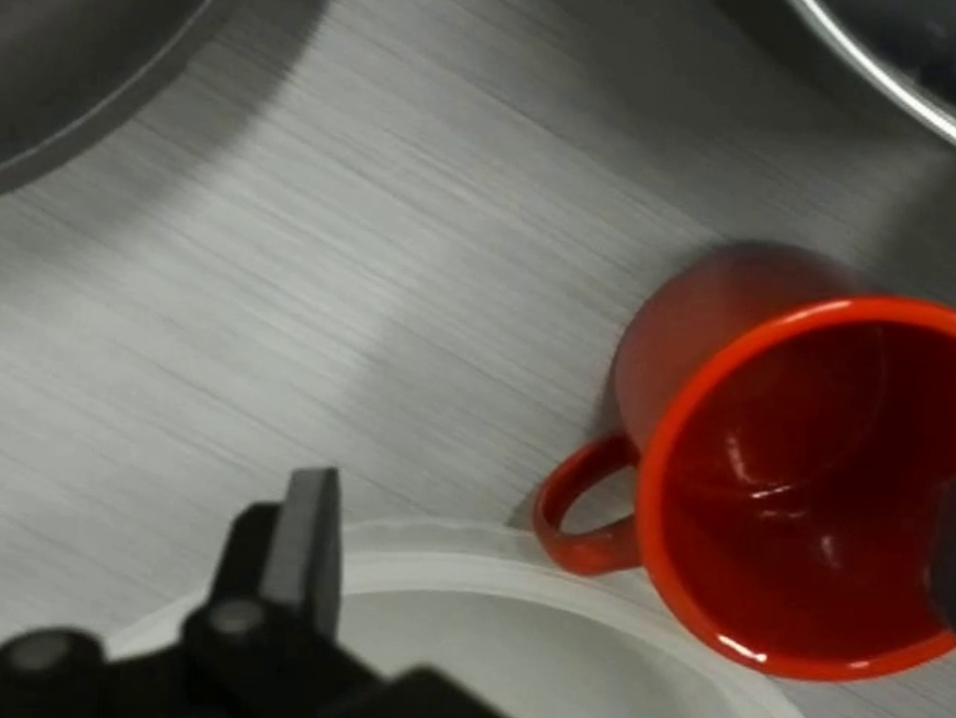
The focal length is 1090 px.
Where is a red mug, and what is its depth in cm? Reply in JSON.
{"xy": [819, 394], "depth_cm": 29.6}
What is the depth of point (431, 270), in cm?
30.4
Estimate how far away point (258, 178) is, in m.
0.30
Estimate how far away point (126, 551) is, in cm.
33.7
